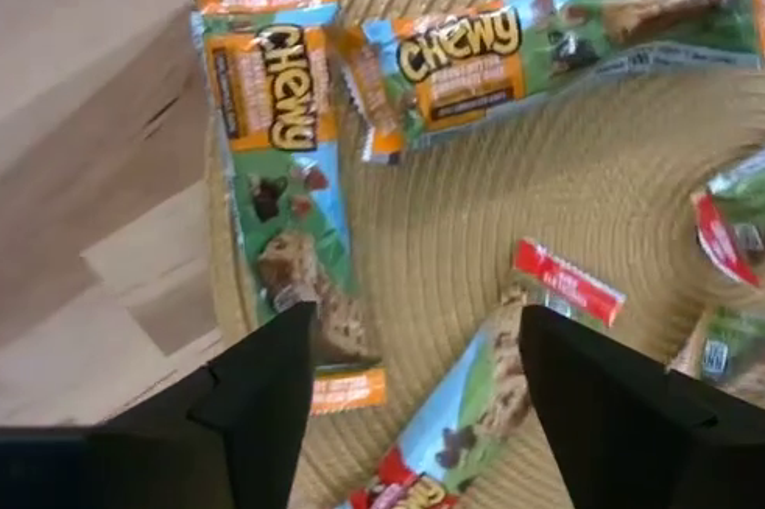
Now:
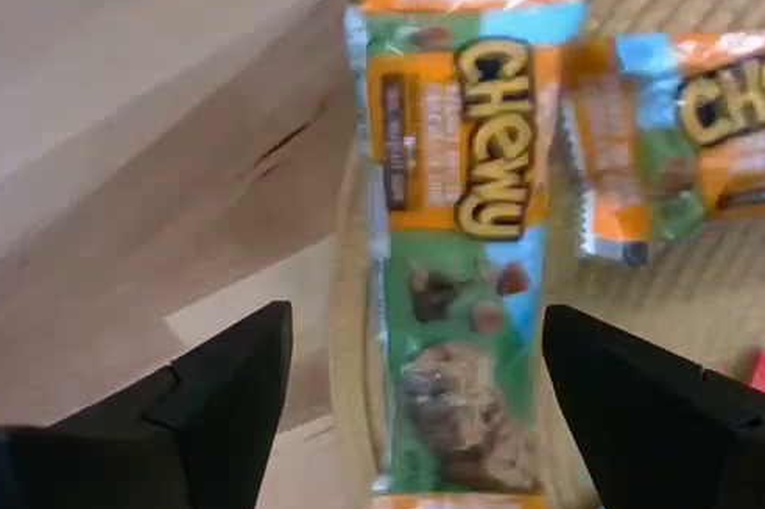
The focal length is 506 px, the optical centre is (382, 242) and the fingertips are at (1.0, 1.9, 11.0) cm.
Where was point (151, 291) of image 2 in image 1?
[70, 232]
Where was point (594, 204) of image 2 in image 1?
[373, 134]
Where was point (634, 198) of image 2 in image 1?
[393, 124]
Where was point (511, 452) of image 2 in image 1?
[343, 320]
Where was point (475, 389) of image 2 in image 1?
[305, 266]
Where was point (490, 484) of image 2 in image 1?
[334, 351]
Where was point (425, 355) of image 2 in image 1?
[269, 246]
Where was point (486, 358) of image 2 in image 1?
[308, 240]
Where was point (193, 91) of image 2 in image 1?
[98, 76]
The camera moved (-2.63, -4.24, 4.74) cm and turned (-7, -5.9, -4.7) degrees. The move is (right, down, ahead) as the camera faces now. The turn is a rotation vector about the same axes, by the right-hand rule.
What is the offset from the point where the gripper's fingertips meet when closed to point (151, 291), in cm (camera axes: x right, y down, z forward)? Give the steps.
In image 1: (70, 232)
Lens distortion: small
Without the rotation = (70, 232) rotated by (7, 5.9, 4.7) degrees = (139, 149)
Disparity in y = 149 − 291 = -142 px
Pixels from centre = 149 − 242 = -93 px
Depth = (focal length × move down − pixels from centre × move ahead) / disparity = (506 × (-4.24) − (-93) × 4.74) / (-142) = (-2145.44 − (-440.82)) / (-142) = -1704.62 / (-142) = 12.0 cm
Right of the camera = (x − centre x) × depth / focal length = (151 − 382) × 12.0 / 506 = -5.5 cm
Down from the camera = (y − centre y) × depth / focal length = (291 − 242) × 12.0 / 506 = 1.2 cm
Offset = (right, down, depth) − fingertips = (-5.5, 1.2, 12.0) − (1.0, 1.9, 11.0) = (-6.5, -0.7, 1.0) cm
Is that point where the fingertips would close? no
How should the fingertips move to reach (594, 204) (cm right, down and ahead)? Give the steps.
In image 1: (373, 134)
Lens distortion: small
Without the rotation = (373, 134) rotated by (7, 5.9, 4.7) degrees = (438, 68)
Disparity in x = 438 − 594 = -156 px
Pixels from centre = 438 − 382 = 56 px
Depth = (focal length × move right − pixels from centre × move ahead) / disparity = (506 × (-2.63) − 56 × 4.74) / (-156) = (-1330.78 − 265.44) / (-156) = -1596.22 / (-156) = 10.2 cm
Right of the camera = (x − centre x) × depth / focal length = (594 − 382) × 10.2 / 506 = 4.3 cm
Down from the camera = (y − centre y) × depth / focal length = (204 − 242) × 10.2 / 506 = -0.8 cm
Offset = (right, down, depth) − fingertips = (4.3, -0.8, 10.2) − (1.0, 1.9, 11.0) = (3.3, -2.7, -0.8) cm
Is that point where the fingertips would close? no
